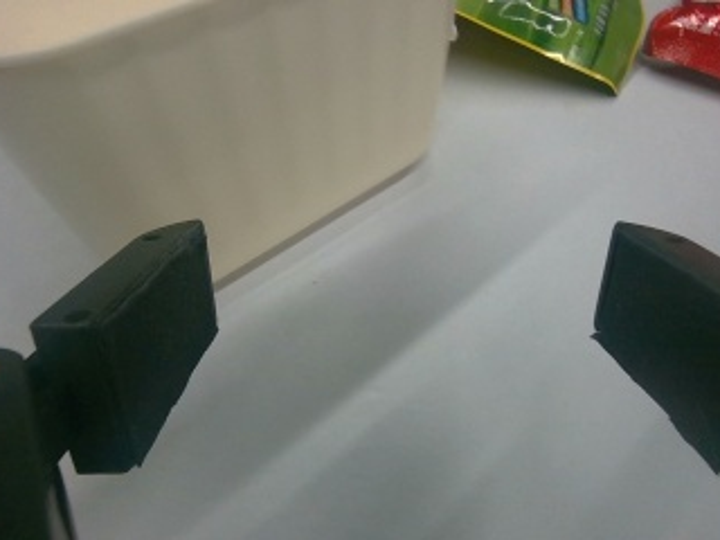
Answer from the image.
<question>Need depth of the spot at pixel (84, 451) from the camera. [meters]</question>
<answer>0.070 m or so.</answer>
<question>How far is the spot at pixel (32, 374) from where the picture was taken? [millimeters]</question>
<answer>Estimated at 67 mm.</answer>
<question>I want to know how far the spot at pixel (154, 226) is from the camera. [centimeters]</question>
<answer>Around 13.1 cm.</answer>
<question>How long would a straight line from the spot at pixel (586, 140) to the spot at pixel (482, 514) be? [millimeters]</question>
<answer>Around 169 mm.</answer>
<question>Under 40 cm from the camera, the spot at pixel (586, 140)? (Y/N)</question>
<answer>Y</answer>
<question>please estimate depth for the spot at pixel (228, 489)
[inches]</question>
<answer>Looks like 5.0 in.</answer>
